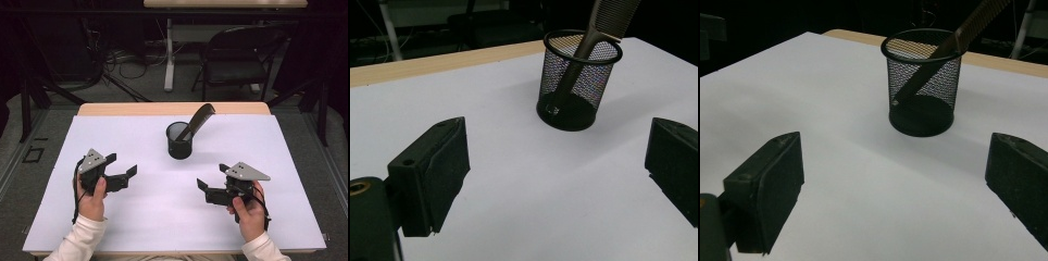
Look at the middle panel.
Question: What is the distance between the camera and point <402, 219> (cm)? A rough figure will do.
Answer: 7 centimeters

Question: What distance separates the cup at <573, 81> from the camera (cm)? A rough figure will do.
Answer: 26 centimeters

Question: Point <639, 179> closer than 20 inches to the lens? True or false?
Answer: true

